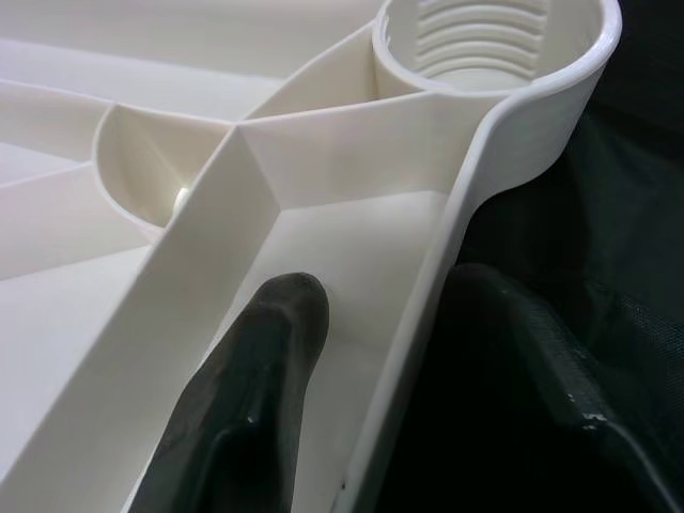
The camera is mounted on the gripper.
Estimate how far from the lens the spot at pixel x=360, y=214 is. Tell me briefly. Looking through the camera, the spot at pixel x=360, y=214 is about 12.2 centimeters away.
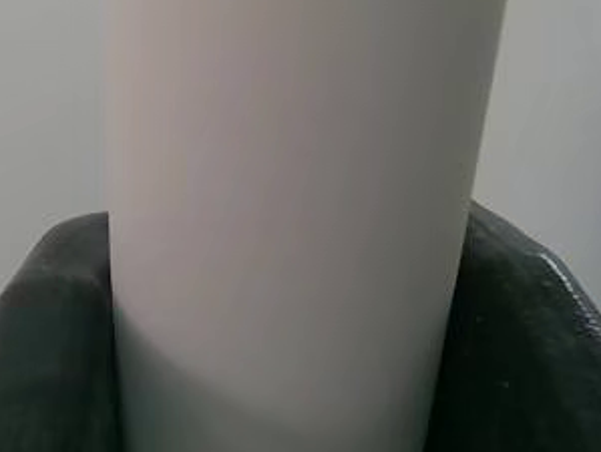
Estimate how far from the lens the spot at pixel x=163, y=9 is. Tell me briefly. Looking through the camera, the spot at pixel x=163, y=9 is about 5.9 centimeters away.
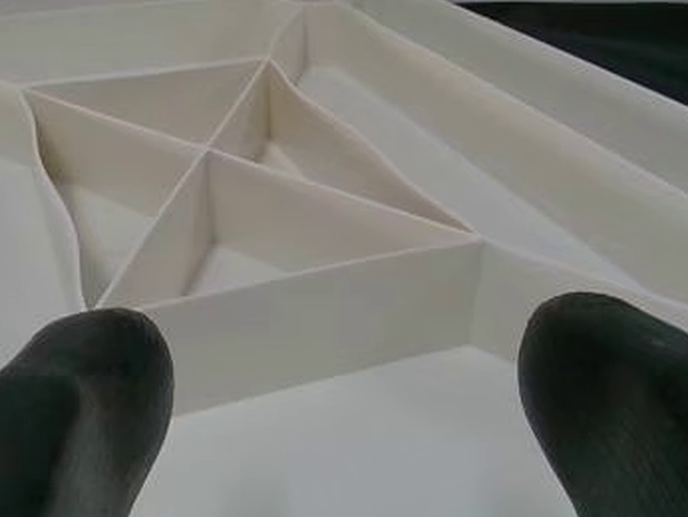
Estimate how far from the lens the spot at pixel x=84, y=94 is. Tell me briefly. Looking through the camera, the spot at pixel x=84, y=94 is about 31.5 centimeters away.
